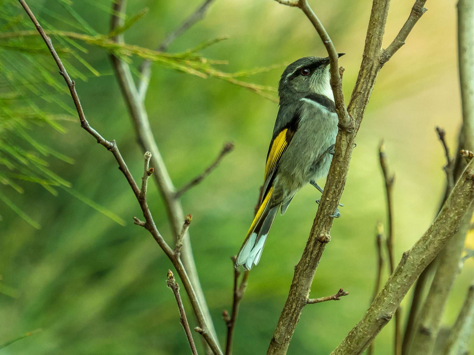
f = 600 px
**Question:** Estimate how far the bird seen at (294,148) lies from the surface at (151,297) in the physical scene. [inches]
**Answer:** about 5.7 inches

**Question:** need distance the surface at (382,6) to the surface at (107,179)
[inches]
**Answer:** about 10.3 inches

**Question:** what is distance of the surface at (408,73) to the camera
[inches]
**Answer:** about 17.8 inches

**Question:** Tell me the distance between the camera and the bird seen at (294,148). [inches]
**Answer:** about 14.3 inches

**Question:** How far off is the surface at (151,297) from whoever took this picture in inches?
**Answer:** about 16.1 inches

**Question:** How far off is the surface at (107,179) from whoever took this picture in inches?
**Answer:** about 17.3 inches

